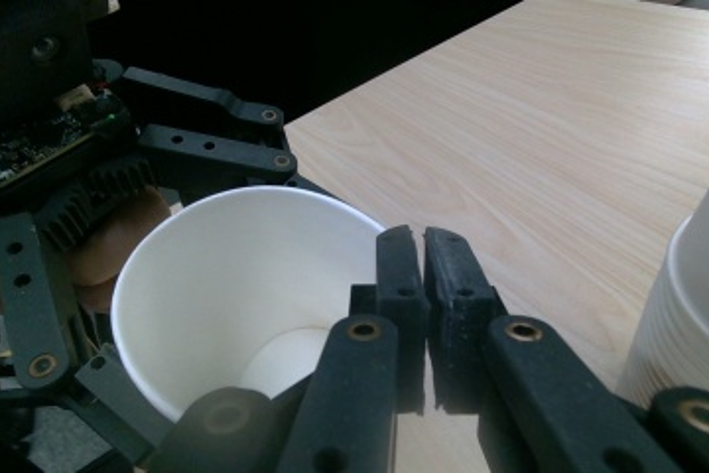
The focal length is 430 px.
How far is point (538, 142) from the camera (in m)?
0.34
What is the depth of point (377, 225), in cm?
10.5
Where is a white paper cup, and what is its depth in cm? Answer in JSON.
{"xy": [239, 276], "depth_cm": 11.8}
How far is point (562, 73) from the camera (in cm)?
39.5
